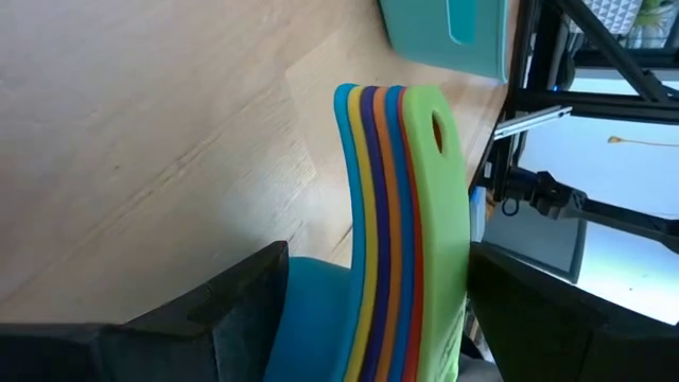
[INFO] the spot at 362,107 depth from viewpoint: 75 millimeters
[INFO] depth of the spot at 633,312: 63 millimeters
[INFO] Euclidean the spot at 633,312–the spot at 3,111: 120 millimeters
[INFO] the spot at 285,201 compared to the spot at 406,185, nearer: the spot at 406,185
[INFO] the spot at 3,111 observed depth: 61 millimeters
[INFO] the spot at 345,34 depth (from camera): 147 millimeters
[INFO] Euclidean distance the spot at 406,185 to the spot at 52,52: 74 millimeters
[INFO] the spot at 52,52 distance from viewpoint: 64 millimeters
